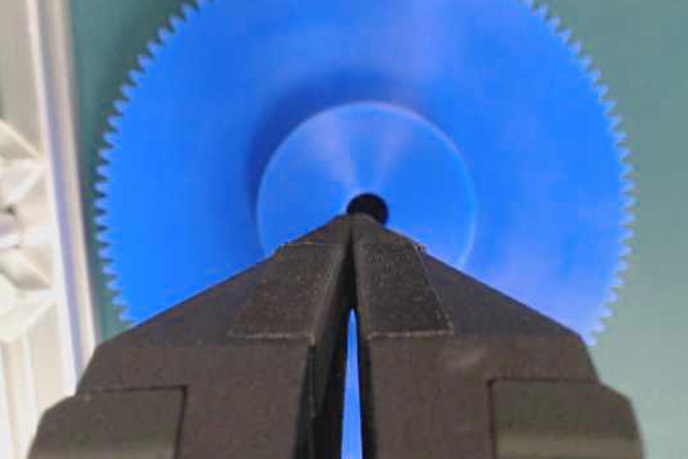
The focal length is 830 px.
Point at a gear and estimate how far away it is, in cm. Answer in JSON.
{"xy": [344, 71], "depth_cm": 24.2}
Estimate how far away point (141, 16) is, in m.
0.25
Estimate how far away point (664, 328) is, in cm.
26.2
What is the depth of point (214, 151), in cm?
24.1
